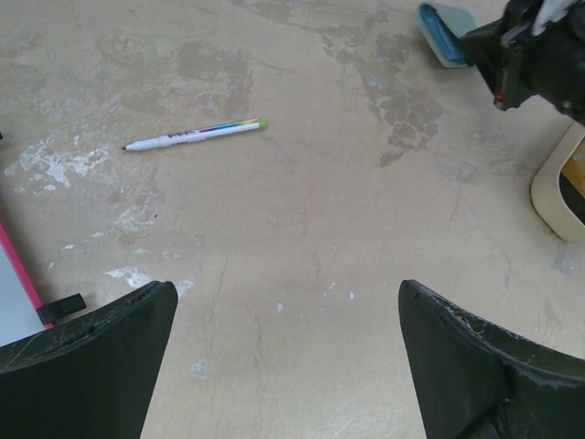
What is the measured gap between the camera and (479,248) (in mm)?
424

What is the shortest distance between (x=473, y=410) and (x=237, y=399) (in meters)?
0.29

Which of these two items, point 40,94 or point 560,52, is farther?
point 40,94

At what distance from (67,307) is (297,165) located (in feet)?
0.75

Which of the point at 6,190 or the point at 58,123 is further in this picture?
the point at 58,123

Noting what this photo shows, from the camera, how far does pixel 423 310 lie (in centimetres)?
11.6

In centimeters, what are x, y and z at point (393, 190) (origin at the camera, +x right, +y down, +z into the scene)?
(10.7, -3.0, 41.2)

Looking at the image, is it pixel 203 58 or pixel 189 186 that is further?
pixel 203 58

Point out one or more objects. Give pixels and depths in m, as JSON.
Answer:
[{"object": "holder", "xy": [447, 23], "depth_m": 0.413}, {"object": "tan tray", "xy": [552, 197], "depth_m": 0.423}, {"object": "white pen", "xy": [196, 135], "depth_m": 0.363}]

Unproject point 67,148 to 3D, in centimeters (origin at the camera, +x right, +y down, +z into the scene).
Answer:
(-19.2, -6.0, 34.0)

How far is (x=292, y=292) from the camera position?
362 mm

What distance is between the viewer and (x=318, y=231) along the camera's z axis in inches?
15.01

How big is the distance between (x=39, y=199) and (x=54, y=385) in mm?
300

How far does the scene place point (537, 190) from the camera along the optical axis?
44.4 centimetres

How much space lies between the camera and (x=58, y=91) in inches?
13.71

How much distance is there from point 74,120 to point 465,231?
0.40 metres

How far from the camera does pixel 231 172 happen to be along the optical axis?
372mm

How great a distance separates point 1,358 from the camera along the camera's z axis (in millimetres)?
76
